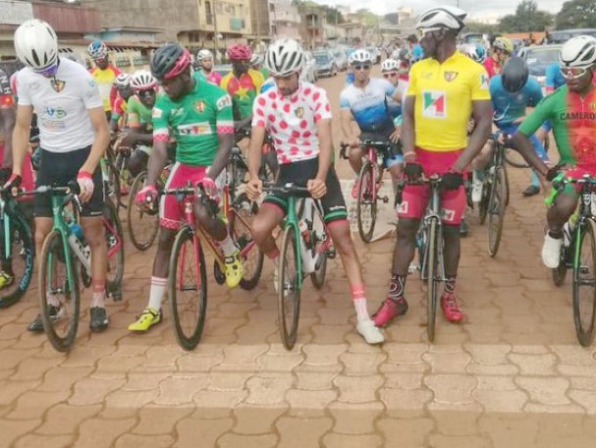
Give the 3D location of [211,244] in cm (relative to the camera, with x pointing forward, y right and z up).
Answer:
(452, -65, -15)

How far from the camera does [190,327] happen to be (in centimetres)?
451

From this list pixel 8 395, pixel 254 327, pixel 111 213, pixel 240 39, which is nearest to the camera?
pixel 8 395

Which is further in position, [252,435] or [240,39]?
[240,39]

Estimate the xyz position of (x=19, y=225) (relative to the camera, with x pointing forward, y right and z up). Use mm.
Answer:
(5284, -2437, -6)

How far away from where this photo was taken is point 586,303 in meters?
4.47

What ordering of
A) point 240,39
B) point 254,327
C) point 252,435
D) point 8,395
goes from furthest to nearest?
1. point 240,39
2. point 254,327
3. point 8,395
4. point 252,435

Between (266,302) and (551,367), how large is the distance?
2.33m

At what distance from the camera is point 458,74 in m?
4.05

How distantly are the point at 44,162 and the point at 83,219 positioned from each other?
1.74 ft

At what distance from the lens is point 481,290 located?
198 inches

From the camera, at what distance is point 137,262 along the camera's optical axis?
247 inches

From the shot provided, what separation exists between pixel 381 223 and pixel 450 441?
4.12 m

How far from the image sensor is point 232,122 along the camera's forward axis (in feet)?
14.5

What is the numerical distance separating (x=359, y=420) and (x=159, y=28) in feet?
152

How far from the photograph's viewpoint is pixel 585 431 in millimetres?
3118

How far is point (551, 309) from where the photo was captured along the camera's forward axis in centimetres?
457

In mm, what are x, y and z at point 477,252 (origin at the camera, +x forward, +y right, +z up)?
(5934, 1825, -282)

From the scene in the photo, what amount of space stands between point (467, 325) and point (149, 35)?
41.0 m

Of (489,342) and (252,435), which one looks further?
(489,342)

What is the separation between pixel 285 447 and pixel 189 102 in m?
2.51

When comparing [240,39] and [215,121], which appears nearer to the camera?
[215,121]

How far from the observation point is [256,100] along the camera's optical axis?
13.8 ft
